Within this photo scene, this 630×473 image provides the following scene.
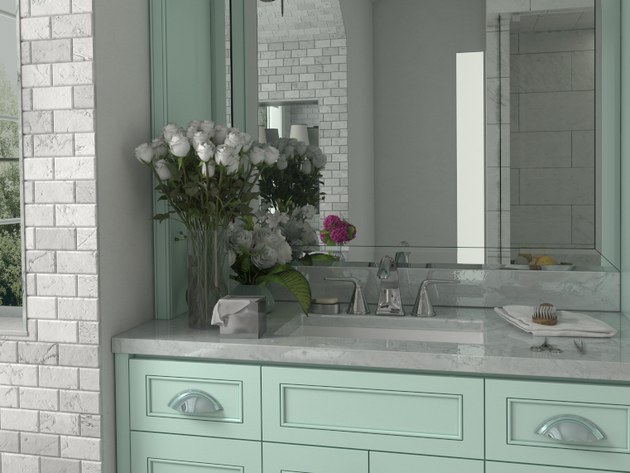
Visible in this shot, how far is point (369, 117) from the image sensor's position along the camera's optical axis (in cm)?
265

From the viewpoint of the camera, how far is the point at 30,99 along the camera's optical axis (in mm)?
2063

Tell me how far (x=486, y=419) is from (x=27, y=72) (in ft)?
5.19

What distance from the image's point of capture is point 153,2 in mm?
2337

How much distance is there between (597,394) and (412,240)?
0.94 metres

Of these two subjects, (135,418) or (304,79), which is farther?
(304,79)

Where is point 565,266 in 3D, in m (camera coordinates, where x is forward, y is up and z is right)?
(2.53, -0.10, 0.85)

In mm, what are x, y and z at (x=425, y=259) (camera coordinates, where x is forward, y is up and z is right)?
(2634, -81, 393)

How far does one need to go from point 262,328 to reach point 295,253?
0.60 metres

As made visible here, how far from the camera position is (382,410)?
6.54 ft

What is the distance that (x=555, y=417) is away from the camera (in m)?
1.90

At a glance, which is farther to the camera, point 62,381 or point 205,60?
point 205,60

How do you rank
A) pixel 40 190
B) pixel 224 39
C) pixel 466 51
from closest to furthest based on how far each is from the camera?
pixel 40 190 → pixel 466 51 → pixel 224 39

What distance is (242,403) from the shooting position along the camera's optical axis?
2.08 meters

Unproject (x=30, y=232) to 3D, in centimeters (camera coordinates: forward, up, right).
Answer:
(210, 1, -83)

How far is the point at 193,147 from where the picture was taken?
86.3 inches

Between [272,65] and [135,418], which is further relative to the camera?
[272,65]

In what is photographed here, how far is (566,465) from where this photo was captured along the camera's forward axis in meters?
1.89

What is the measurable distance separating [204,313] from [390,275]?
23.1 inches

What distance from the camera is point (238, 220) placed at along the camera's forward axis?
9.16ft

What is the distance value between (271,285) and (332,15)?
40.3 inches

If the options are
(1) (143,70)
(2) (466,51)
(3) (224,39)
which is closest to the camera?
(1) (143,70)

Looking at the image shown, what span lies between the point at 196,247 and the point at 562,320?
43.6 inches
